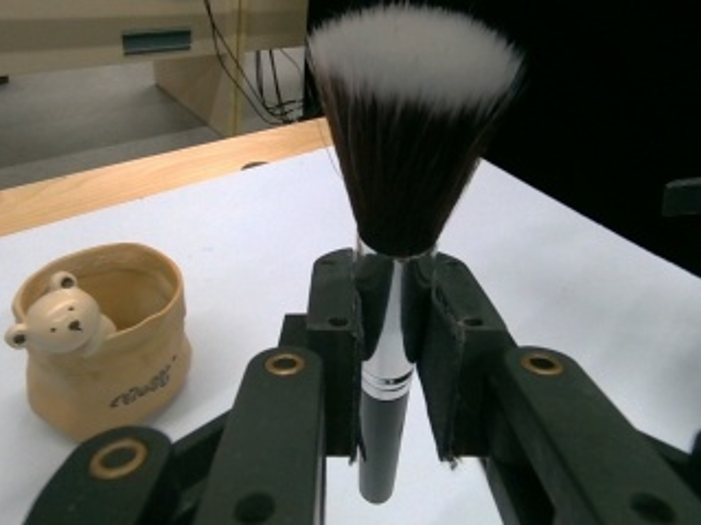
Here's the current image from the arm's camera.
deeper object, the surface at <33, 208> vs the surface at <259, 342> = surface at <33, 208>
the surface at <33, 145> distance from viewpoint (inches) = 60.0
the surface at <167, 51> z-depth (inches) = 56.3
true distance the surface at <33, 208> to the surface at <33, 145> (inches) = 54.5
estimated depth of the surface at <31, 499> (inches) = 8.9
the surface at <115, 29> z distance from camera (inches) = 50.9
est. distance the surface at <167, 51> to the surface at <31, 499> (inches) = 58.3
estimated depth of the surface at <58, 375> (inches) = 8.5
